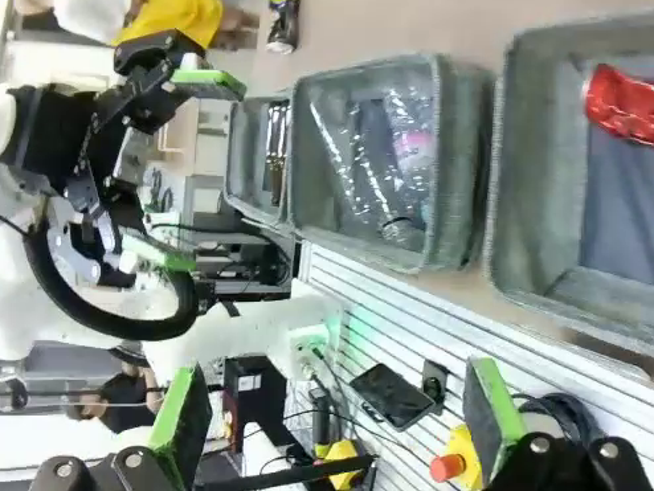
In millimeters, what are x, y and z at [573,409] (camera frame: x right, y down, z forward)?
(299, 198, 502)

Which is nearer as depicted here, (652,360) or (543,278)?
(652,360)

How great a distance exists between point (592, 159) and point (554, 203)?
0.175ft

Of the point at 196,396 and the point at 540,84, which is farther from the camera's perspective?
the point at 540,84

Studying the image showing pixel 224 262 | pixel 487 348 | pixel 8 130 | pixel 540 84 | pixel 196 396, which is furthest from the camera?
pixel 224 262

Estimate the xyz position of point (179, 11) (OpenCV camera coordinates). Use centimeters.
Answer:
(-72.9, -116.3, 210.1)

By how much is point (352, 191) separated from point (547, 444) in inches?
23.47

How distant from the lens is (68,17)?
1.97 meters

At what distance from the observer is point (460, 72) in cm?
42.9

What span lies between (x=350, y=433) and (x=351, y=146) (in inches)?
24.01

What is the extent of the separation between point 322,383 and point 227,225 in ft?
5.41

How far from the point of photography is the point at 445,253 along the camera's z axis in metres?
0.46

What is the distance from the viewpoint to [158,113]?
26.0cm

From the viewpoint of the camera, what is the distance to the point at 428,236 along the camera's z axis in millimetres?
447

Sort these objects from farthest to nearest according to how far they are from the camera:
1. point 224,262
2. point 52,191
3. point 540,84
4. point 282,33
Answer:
point 224,262 → point 282,33 → point 540,84 → point 52,191

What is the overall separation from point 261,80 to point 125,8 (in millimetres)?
1567

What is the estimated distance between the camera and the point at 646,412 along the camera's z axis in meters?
0.43

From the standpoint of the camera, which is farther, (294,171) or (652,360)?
(294,171)

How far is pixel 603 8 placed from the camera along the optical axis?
0.35 meters

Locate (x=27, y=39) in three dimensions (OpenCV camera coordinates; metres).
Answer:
(-3.639, -2.525, 4.638)

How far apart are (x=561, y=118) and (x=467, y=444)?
446 millimetres

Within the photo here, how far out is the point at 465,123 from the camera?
43.5 cm

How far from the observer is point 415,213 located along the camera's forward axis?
0.57 meters
